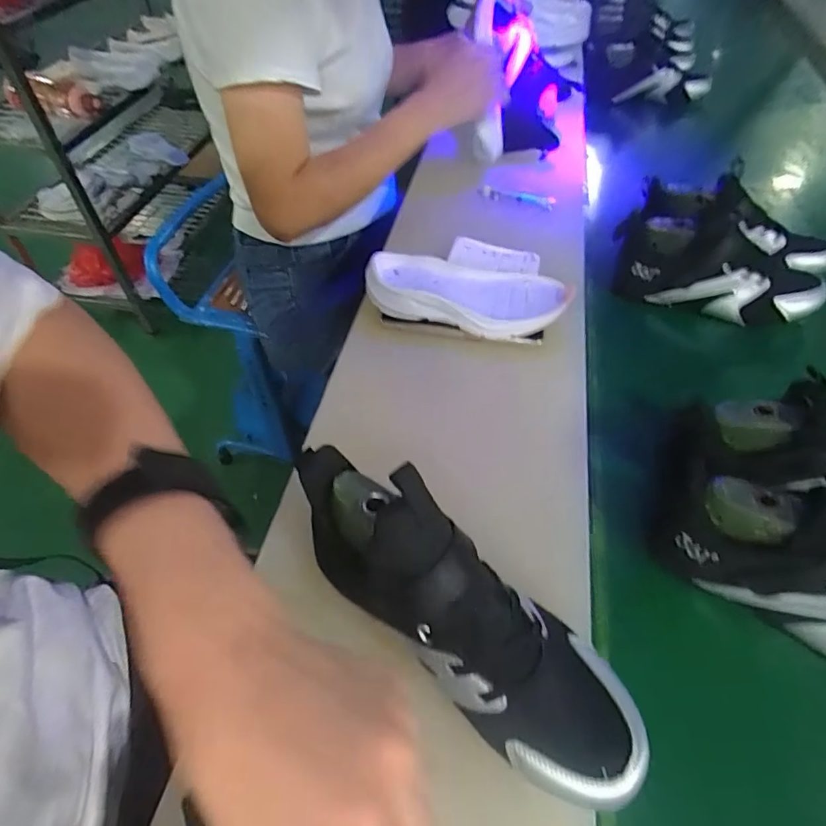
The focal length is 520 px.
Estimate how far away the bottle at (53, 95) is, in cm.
124.7
